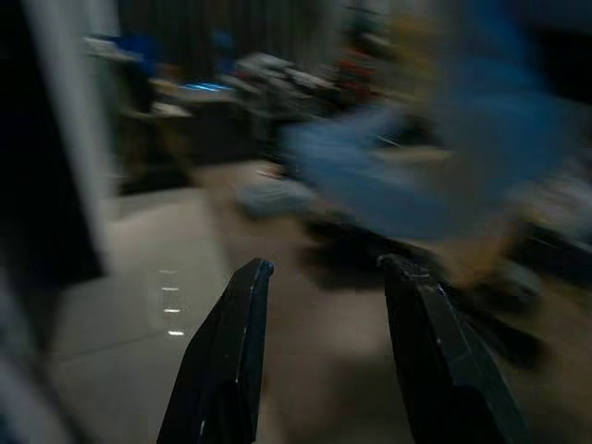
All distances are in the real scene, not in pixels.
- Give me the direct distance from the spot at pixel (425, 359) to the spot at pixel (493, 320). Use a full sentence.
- Measured point to point, the spot at pixel (425, 359) and the spot at pixel (493, 320) are 25.3 centimetres apart.
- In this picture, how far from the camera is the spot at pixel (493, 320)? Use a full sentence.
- The distance from the camera to the spot at pixel (493, 320) is 29.0 centimetres.
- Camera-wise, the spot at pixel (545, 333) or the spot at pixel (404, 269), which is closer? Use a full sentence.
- Between the spot at pixel (545, 333) and the spot at pixel (404, 269), the one that comes first in depth is the spot at pixel (404, 269).
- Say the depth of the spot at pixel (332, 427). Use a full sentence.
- The depth of the spot at pixel (332, 427) is 21.6 centimetres.
